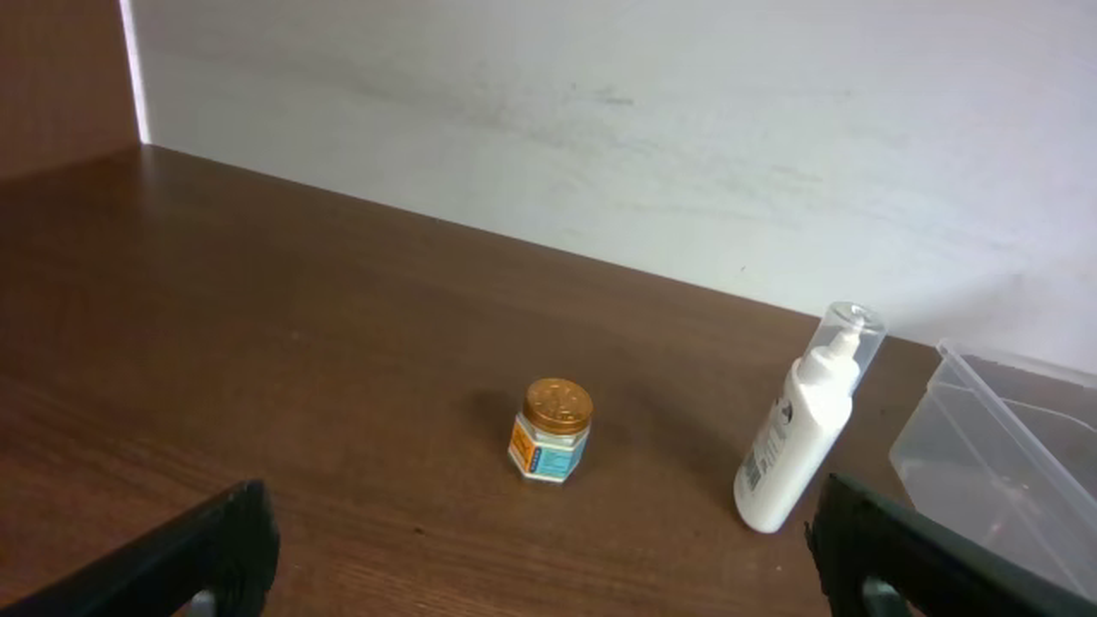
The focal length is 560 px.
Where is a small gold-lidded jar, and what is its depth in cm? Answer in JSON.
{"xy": [551, 431], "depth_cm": 30.2}
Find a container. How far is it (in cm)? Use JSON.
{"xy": [996, 446], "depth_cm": 30.7}
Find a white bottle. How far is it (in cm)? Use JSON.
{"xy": [809, 413], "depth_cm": 28.1}
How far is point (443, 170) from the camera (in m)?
0.614
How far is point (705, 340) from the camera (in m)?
0.515
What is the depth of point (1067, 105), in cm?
49.4
